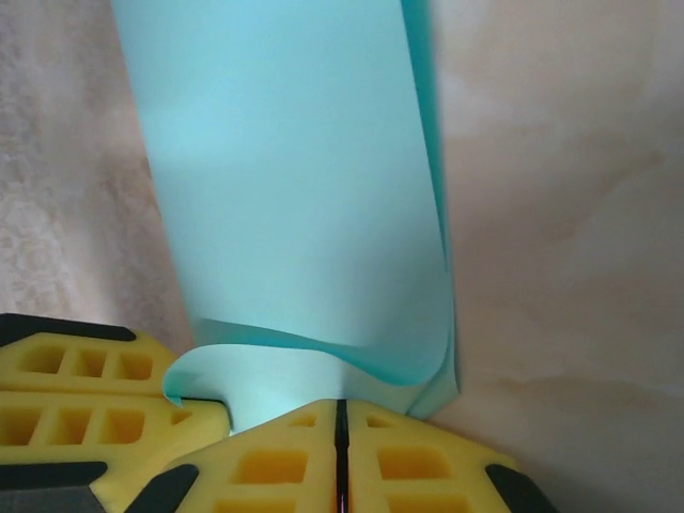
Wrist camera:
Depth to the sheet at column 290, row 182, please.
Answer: 9.0 cm
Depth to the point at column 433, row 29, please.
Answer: 6.3 cm
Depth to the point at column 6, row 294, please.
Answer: 39.0 cm
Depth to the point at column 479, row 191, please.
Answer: 6.4 cm
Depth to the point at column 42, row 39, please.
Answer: 17.7 cm
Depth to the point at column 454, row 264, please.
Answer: 6.9 cm
